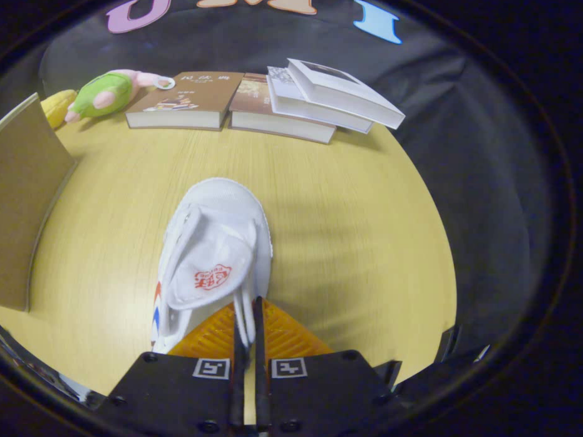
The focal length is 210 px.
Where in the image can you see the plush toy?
(107, 93)

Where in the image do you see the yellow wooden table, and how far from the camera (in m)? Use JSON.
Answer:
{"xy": [361, 231], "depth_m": 0.256}

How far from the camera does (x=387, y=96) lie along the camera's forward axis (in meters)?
0.603

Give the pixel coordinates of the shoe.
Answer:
(217, 256)

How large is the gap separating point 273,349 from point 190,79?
1.756ft

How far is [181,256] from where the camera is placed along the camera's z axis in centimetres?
12.5

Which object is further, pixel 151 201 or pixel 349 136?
pixel 349 136

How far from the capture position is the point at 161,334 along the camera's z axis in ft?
0.324

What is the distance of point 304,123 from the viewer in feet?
0.963

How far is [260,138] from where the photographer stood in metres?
0.296

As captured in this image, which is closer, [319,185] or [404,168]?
[319,185]

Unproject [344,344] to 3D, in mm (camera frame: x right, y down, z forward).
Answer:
(65, 150, 174)

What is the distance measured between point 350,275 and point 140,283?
0.221 meters

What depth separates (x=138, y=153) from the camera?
218 mm

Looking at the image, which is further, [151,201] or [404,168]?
[404,168]

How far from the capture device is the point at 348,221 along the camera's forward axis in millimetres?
258

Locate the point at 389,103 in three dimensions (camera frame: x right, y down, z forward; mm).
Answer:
(189, -234, 282)

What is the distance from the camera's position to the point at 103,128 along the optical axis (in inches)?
8.83

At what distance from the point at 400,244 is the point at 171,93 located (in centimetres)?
47.9

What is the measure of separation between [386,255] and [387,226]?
51mm
